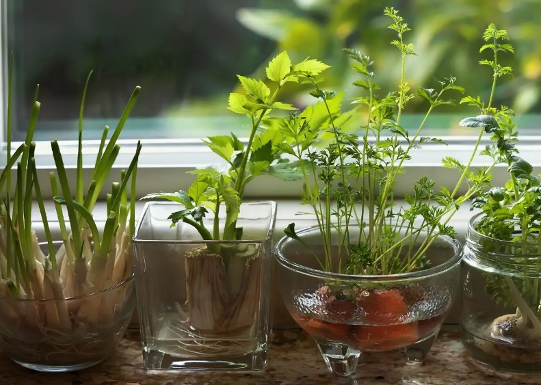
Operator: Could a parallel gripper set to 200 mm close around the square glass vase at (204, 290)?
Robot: yes
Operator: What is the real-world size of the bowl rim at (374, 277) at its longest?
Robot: 120 mm
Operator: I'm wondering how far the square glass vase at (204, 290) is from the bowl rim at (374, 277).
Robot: 117 mm
